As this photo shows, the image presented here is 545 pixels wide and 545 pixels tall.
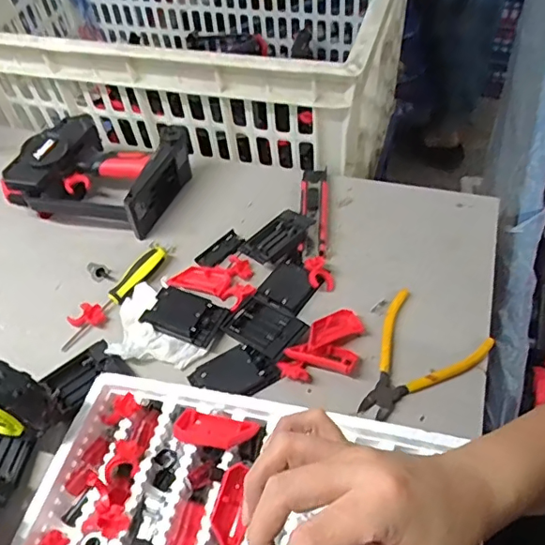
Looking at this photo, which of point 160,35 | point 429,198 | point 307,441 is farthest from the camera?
point 160,35

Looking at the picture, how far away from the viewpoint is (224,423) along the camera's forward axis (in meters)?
0.453

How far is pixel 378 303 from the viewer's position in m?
0.575

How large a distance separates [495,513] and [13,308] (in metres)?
0.542

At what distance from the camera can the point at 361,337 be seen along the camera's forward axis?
544 millimetres

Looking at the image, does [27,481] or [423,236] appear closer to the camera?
[27,481]

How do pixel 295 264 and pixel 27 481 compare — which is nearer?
pixel 27 481

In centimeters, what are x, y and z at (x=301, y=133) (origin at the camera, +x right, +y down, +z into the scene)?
(3.8, -17.9, 68.5)

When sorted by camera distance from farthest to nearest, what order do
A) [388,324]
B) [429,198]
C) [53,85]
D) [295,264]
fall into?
[53,85], [429,198], [295,264], [388,324]

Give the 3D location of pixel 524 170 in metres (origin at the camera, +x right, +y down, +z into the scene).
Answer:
(0.304, -0.123, 0.633)

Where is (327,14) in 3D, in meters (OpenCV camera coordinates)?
(0.123, -0.570, 1.182)

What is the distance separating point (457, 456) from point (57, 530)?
0.325m

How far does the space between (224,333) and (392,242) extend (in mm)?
231

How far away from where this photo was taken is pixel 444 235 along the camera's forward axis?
2.093 ft

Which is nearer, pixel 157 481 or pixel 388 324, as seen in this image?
pixel 157 481

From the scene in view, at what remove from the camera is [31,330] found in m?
0.591

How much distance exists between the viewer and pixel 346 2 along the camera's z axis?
1.151 m

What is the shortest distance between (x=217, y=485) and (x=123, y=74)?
0.528 meters

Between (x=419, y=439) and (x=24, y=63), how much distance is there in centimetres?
68.7

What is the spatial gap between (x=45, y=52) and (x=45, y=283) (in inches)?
12.28

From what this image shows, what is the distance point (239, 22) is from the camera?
1239 mm

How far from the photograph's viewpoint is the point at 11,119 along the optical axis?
833 millimetres

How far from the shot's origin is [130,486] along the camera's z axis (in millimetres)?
436
